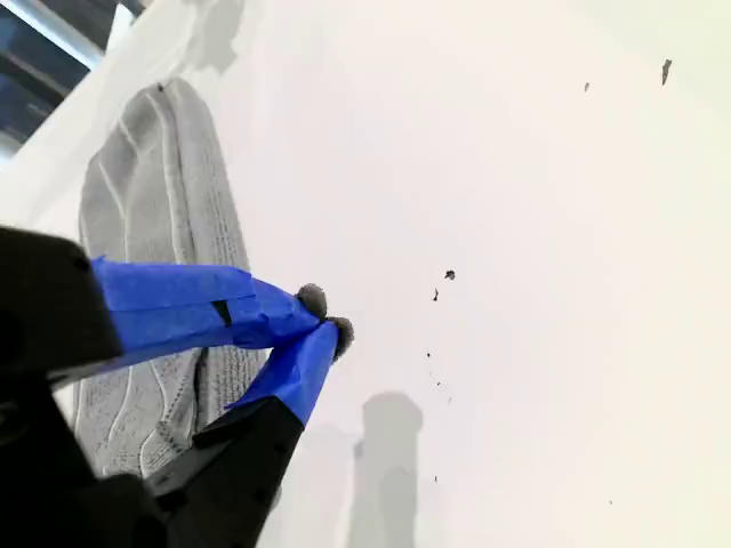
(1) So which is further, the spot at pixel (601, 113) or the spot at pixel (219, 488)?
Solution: the spot at pixel (601, 113)
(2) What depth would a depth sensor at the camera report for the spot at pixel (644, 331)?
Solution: roughly 138 mm
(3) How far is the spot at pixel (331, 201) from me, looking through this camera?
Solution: roughly 247 mm
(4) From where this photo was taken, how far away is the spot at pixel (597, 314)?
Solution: roughly 147 mm
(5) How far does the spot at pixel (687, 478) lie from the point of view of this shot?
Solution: roughly 119 mm
